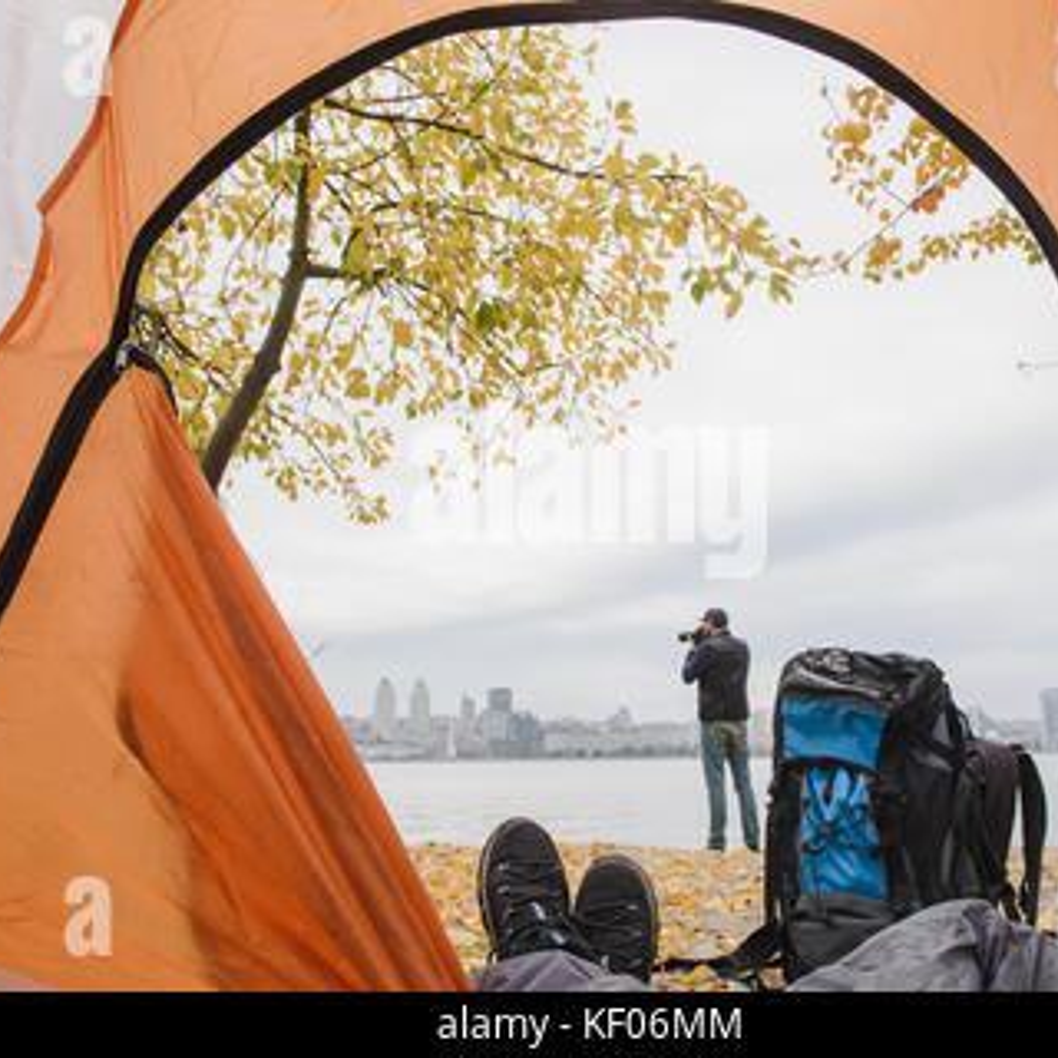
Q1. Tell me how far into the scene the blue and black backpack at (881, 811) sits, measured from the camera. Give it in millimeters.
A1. That's 1939 millimeters.

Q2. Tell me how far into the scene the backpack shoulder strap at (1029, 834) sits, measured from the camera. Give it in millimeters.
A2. That's 2070 millimeters.

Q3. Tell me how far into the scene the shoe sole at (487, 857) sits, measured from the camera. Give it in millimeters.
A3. That's 2104 millimeters.

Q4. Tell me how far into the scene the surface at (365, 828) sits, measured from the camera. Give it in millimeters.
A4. That's 1530 millimeters.

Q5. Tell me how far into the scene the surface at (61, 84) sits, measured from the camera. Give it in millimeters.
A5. That's 1457 millimeters.

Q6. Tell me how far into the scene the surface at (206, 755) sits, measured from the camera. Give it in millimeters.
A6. That's 1518 millimeters.

